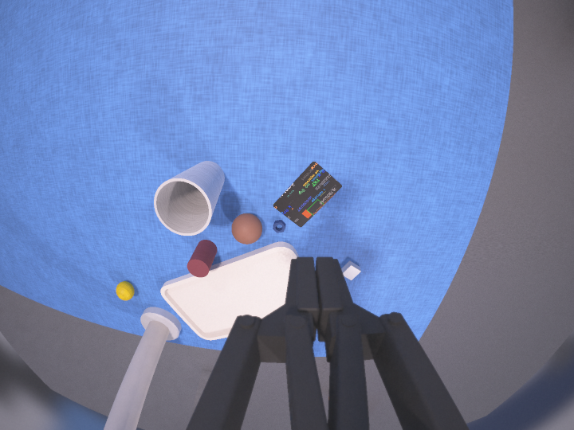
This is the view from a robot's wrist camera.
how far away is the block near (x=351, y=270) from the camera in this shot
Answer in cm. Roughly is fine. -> 40
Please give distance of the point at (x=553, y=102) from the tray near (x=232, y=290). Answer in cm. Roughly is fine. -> 175
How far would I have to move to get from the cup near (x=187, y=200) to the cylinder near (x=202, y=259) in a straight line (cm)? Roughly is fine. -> 9
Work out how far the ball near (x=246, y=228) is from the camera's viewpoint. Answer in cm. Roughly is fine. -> 34
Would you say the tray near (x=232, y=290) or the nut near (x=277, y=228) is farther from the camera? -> tray
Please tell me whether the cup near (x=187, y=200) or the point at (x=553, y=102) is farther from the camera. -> point at (x=553, y=102)
